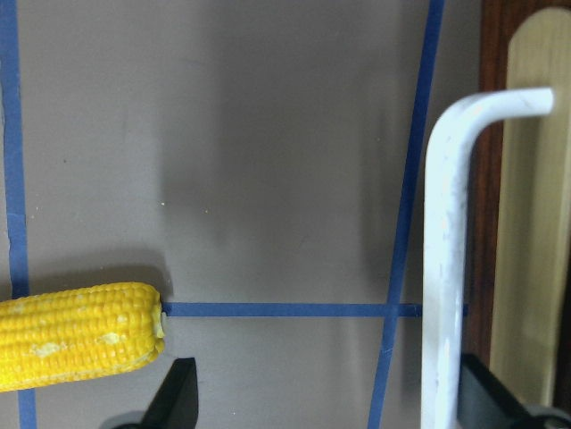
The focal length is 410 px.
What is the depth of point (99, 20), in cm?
22.5
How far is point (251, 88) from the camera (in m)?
0.246
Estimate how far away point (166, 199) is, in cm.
25.3
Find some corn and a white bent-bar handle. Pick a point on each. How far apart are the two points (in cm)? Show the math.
Corn: pixel (98, 331), depth ≈ 21.8 cm
White bent-bar handle: pixel (457, 130), depth ≈ 11.0 cm
Gap across the image ≈ 16.7 cm
Depth gap = 21.8 − 11.0 = 10.8 cm
Straight-line distance = √(gap across the image² + depth gap²) = √(16.7² + 10.8²) = 19.9 cm
